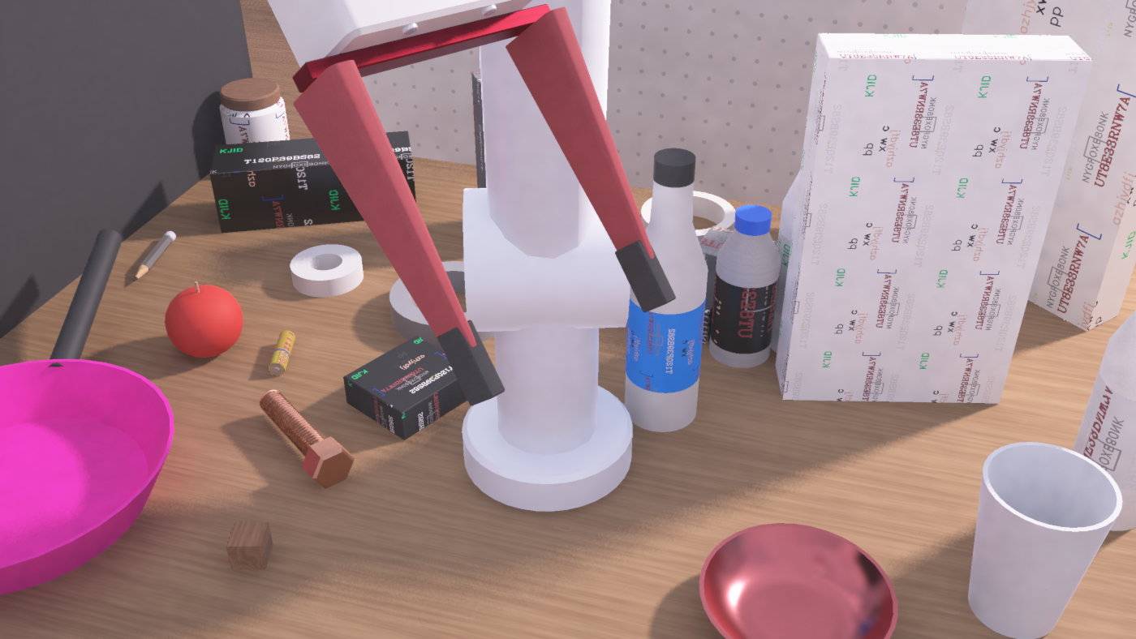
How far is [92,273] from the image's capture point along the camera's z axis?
0.987 m

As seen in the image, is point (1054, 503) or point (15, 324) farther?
point (15, 324)

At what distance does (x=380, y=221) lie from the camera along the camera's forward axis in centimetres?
34.3

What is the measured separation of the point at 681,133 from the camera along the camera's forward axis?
1562mm

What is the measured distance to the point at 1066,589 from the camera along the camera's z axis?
69.8 centimetres

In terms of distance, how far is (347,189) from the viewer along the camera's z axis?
348 mm

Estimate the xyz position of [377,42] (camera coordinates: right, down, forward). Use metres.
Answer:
(-0.060, -0.087, 0.350)

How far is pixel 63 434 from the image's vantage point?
2.941 feet

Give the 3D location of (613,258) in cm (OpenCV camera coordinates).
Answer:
(3.0, -4.0, 73.0)

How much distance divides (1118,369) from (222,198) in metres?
0.849

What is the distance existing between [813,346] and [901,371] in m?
0.079

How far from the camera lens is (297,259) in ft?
3.594

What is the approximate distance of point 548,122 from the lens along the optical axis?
0.406 meters

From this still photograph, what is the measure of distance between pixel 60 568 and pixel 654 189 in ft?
1.614

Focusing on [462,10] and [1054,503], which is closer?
[462,10]

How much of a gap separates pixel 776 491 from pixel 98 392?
549 mm

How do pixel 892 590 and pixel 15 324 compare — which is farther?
pixel 15 324
